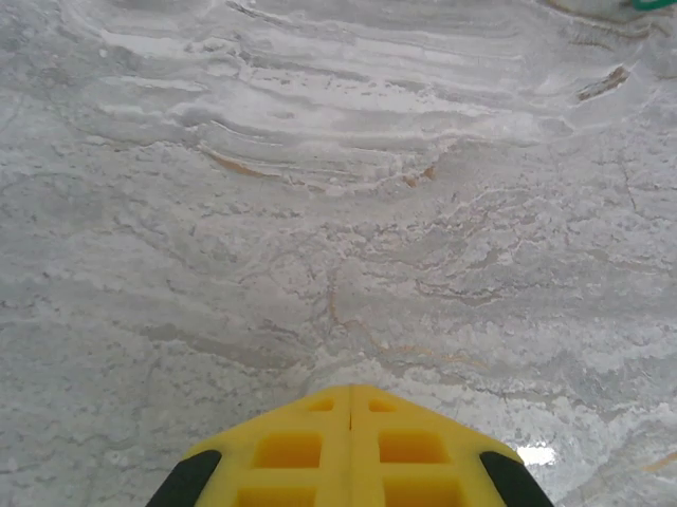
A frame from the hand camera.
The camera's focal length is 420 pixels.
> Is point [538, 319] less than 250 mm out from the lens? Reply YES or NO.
YES
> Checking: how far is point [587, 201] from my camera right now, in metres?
0.145 m
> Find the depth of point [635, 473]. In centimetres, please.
13.1 cm
